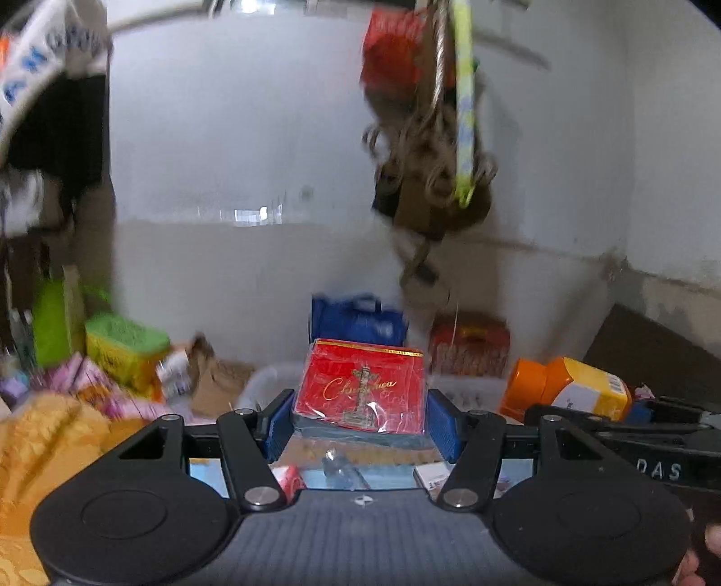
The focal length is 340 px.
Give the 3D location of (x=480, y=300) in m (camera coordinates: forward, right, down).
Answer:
(1.005, 0.375, -0.061)

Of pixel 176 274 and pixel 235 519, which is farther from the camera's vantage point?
pixel 176 274

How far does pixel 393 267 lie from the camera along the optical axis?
94.7 cm

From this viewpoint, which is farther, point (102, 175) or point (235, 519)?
point (102, 175)

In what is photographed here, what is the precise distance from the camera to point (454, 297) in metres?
0.99

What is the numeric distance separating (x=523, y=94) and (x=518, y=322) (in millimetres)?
767

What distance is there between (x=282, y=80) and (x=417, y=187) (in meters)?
0.52

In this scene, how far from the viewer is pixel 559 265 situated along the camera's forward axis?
3.258 feet

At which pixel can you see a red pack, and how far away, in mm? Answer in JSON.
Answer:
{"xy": [363, 388], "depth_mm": 135}

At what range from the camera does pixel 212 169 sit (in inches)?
31.66

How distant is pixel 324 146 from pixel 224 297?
20.15 inches

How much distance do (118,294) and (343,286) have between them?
729 mm

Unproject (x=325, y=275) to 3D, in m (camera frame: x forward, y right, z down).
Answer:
(0.934, -0.099, -0.127)

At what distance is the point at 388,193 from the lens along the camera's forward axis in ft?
2.26

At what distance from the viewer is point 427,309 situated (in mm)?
997

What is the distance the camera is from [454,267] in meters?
0.96

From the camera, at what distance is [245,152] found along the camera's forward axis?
801 mm

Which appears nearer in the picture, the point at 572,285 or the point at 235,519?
the point at 235,519
